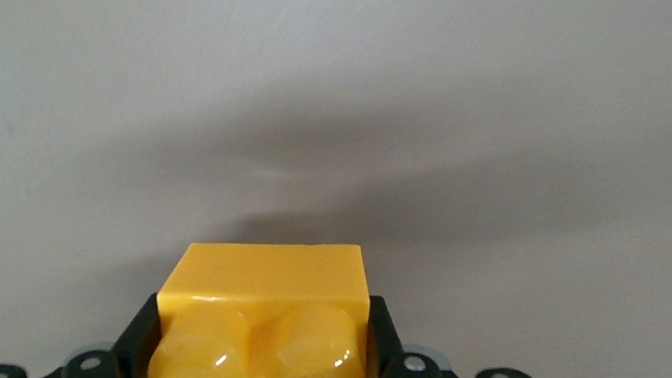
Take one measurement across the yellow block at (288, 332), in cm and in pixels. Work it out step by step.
True size: about 5.7 cm
Opposite edges: (163, 331), (365, 333)
Size in pixels = sqrt((365 - 163)^2 + (333 - 331)^2) = 202 px
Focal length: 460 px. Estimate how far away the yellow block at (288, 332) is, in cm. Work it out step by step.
Distance = focal length * true size / size in pixels = 460 * 5.7 / 202 = 13.0 cm
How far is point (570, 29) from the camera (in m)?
0.206
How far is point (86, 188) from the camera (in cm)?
22.3
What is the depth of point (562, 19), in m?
0.205
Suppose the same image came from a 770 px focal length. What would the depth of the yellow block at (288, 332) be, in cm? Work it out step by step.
Distance = focal length * true size / size in pixels = 770 * 5.7 / 202 = 21.7 cm
